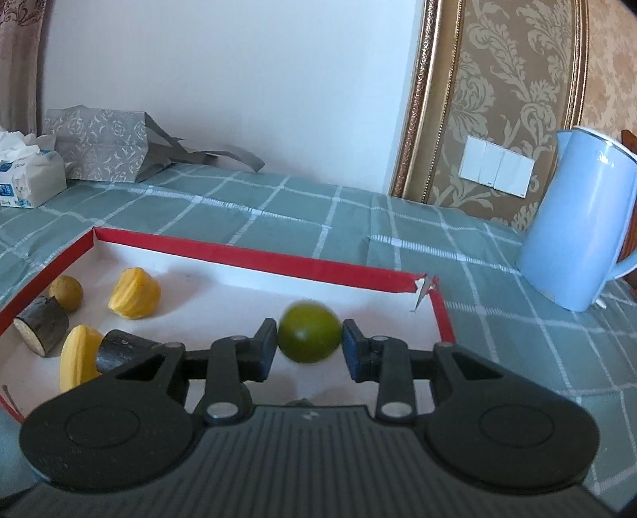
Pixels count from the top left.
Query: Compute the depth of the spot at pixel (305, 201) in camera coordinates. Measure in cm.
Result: about 43.6 centimetres
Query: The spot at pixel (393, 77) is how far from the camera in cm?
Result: about 54.1 centimetres
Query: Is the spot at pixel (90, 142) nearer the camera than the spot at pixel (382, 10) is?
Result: yes
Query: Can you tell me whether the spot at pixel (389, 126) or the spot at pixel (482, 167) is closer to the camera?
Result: the spot at pixel (482, 167)
